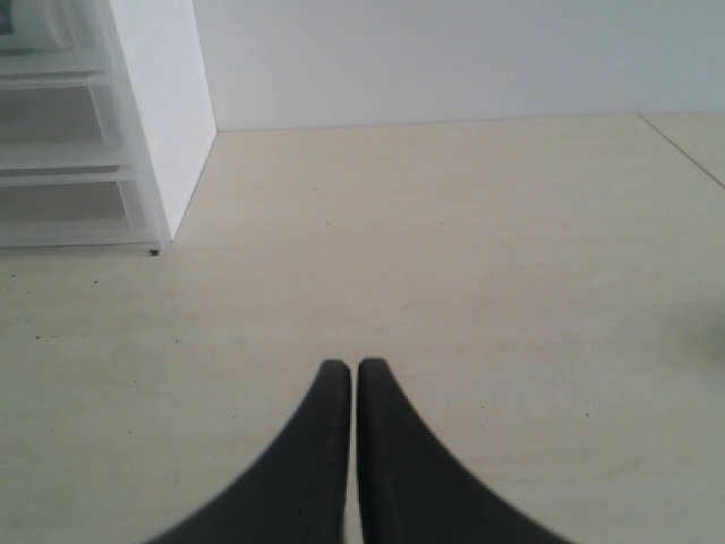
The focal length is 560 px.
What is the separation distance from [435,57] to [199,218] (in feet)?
1.041

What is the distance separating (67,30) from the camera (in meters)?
0.375

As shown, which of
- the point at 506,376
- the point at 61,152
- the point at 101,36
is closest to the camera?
the point at 506,376

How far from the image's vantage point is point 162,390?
1.142ft

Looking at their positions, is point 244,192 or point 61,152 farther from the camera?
point 244,192

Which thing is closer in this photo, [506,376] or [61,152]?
[506,376]

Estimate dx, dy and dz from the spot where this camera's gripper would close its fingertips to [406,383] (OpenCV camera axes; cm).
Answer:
(2.8, 5.2, 22.5)

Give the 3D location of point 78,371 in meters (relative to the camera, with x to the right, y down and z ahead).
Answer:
(-0.182, 0.079, 0.363)

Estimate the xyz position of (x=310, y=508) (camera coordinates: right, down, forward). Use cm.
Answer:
(-0.6, 3.0, 6.6)

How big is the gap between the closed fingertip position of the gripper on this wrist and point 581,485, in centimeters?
22.1

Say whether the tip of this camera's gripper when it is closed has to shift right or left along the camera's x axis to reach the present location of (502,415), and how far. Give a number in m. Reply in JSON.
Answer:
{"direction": "right", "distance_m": 0.082}

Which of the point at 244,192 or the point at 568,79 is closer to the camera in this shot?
the point at 244,192

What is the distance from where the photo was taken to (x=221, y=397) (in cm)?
34.2

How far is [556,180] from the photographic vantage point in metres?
0.549

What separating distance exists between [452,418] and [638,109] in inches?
20.29

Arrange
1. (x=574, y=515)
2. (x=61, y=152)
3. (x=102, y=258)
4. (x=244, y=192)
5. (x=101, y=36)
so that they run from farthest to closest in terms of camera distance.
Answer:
(x=244, y=192) → (x=102, y=258) → (x=61, y=152) → (x=101, y=36) → (x=574, y=515)

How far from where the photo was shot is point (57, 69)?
0.387 meters

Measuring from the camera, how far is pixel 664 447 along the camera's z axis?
30.4cm

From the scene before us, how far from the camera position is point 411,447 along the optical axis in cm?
8.2

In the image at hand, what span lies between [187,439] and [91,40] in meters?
0.268

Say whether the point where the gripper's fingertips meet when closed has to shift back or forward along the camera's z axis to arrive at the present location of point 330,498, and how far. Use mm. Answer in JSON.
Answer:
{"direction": "back", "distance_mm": 52}

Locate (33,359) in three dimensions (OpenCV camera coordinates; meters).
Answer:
(-0.217, 0.074, 0.373)

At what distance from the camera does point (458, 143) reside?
0.626 metres

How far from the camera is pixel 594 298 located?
15.96 inches

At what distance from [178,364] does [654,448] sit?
286 millimetres

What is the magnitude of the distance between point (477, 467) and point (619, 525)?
70 millimetres

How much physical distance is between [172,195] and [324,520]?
0.460 meters
